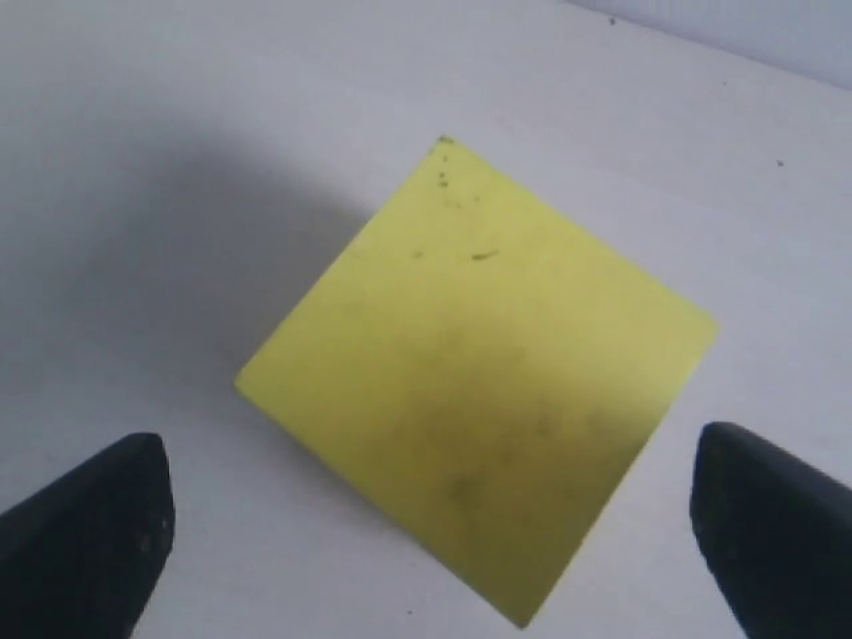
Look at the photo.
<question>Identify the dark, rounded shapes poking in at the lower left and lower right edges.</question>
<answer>The gripper's fingers</answer>
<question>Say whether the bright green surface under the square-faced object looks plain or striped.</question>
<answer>It's plain, but pale greyish-white, not green.</answer>
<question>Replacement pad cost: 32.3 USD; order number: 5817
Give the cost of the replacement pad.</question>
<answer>32.3 USD</answer>
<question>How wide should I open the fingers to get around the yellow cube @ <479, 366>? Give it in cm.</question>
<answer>5.8 cm.</answer>
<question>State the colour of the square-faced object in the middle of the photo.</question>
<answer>The square-faced object is yellow.</answer>
